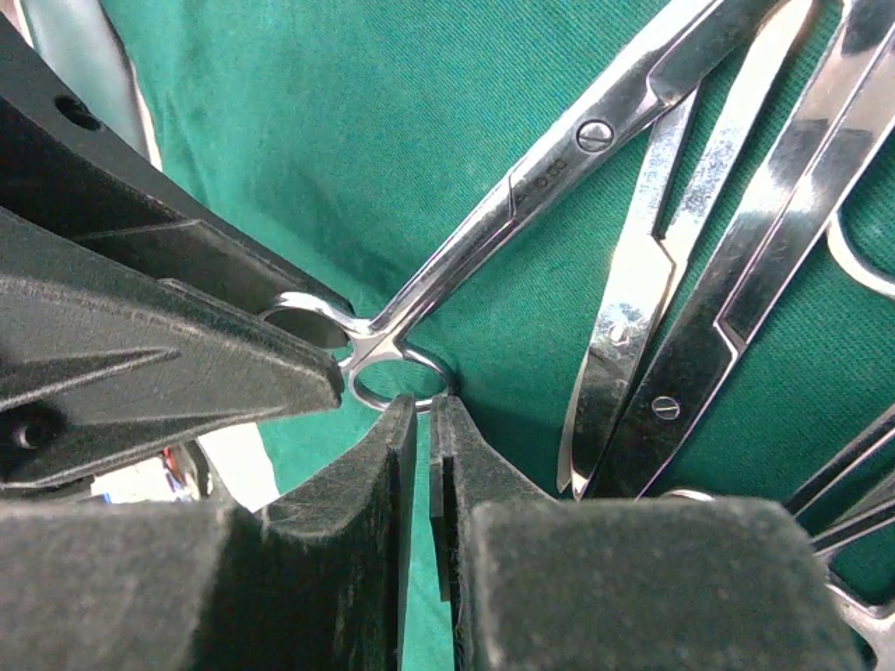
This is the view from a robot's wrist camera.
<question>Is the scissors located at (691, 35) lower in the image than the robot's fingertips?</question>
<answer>No</answer>
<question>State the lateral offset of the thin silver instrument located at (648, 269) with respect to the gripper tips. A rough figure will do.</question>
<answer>Right by 4 centimeters</answer>
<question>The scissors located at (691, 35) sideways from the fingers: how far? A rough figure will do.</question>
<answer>Right by 4 centimeters</answer>
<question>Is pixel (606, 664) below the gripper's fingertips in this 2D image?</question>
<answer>Yes</answer>
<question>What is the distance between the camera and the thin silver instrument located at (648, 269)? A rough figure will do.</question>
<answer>9 centimeters</answer>
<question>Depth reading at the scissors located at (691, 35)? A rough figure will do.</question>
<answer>8 centimeters</answer>
